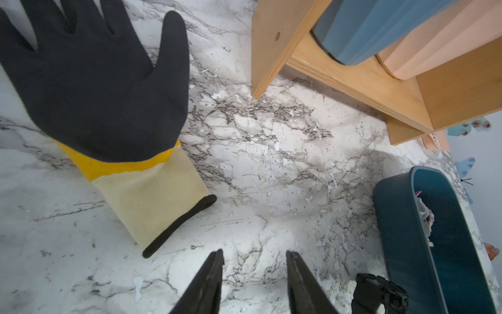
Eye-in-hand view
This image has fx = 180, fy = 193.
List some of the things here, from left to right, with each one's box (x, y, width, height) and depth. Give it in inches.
1. black plastic object: [0, 0, 189, 162]; 5.8 in
2. wooden shelf: [287, 33, 146, 100]; 10.0 in
3. blue pot: [312, 0, 144, 65]; 7.3 in
4. black plastic object: [351, 273, 57, 41]; 8.3 in
5. dark teal plastic bin: [374, 166, 122, 148]; 12.3 in

